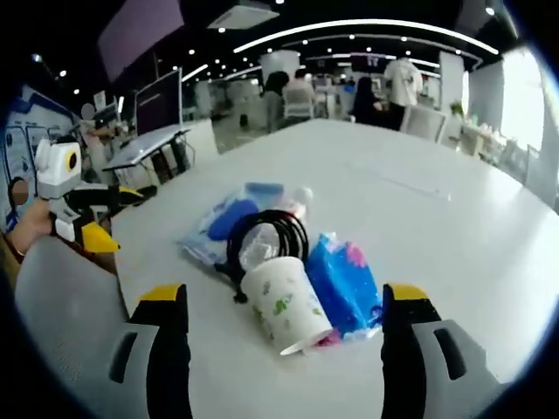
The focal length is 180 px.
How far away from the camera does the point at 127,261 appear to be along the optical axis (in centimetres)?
25.6

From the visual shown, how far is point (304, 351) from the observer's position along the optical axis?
0.482 ft

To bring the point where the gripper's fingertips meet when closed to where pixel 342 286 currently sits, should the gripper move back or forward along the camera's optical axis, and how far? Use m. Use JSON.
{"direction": "forward", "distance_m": 0.043}

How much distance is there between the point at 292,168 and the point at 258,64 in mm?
5317

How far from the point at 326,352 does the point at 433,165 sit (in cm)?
61.8

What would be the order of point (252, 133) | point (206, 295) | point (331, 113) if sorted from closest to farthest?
point (206, 295)
point (331, 113)
point (252, 133)

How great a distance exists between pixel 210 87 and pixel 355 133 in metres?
4.977

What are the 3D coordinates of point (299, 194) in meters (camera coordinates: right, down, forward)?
(0.028, -0.020, 0.323)

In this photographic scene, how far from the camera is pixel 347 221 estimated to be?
0.302 m

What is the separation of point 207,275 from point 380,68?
3302 millimetres

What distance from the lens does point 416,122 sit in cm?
110.1

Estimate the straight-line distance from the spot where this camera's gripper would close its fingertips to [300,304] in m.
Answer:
0.026

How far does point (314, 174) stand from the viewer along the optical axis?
0.451m

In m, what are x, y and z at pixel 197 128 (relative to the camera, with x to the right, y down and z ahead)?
(-0.915, -0.827, 1.714)

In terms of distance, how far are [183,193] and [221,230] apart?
22.9 cm

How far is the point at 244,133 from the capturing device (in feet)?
13.167

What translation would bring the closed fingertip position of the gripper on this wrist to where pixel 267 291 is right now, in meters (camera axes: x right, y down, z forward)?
(-0.025, 0.019, 0.019)

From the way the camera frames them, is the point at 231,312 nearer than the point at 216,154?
Yes

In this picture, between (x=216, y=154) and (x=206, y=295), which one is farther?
(x=216, y=154)

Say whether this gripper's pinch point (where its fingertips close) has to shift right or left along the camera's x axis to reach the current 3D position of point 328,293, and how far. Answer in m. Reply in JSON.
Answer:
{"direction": "right", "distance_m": 0.036}

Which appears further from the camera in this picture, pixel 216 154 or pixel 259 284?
pixel 216 154

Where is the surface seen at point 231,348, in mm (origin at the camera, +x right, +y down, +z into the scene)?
(-56, 156, 152)

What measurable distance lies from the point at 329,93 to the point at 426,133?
2406 mm

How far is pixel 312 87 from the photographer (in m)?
2.510

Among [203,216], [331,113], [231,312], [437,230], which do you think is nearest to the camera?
[231,312]

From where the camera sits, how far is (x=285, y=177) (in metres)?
0.449

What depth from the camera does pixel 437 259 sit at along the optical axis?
20.4 centimetres
